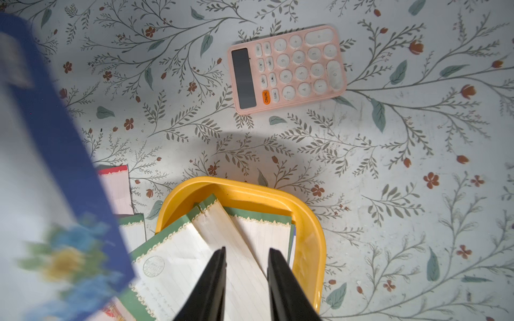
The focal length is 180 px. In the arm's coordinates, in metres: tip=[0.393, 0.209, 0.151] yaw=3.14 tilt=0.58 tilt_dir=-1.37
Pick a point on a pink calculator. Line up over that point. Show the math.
Pink calculator: pixel (286, 69)
Going straight down, the gripper lands at: (264, 213)
Error right in the picture ≈ 0.029 m
Error up in the picture ≈ 0.167 m
Picture right, in the arm's axes = (cos(yaw), sin(yaw)) = (cos(3.14), sin(3.14)) = (-1.000, 0.002)
Picture up, in the arm's axes = (-sin(yaw), cos(yaw)) = (-0.002, -1.000)
Move = error right · picture right + error up · picture up = 0.029 · (-1.000, 0.002) + 0.167 · (-0.002, -1.000) = (-0.029, -0.167) m
Target = tip + move = (0.393, 0.209) + (-0.029, -0.167) = (0.364, 0.042) m
Length of the move = √((-0.029)² + (-0.167)²) = 0.169 m
Lined up before the move (within 0.02 m)? 0.169 ≥ 0.02, so no
